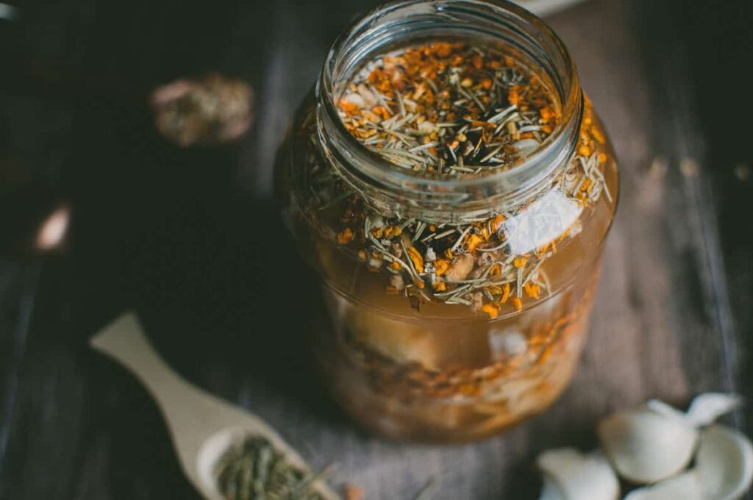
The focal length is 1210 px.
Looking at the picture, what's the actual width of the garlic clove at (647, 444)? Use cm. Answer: 2.0 centimeters
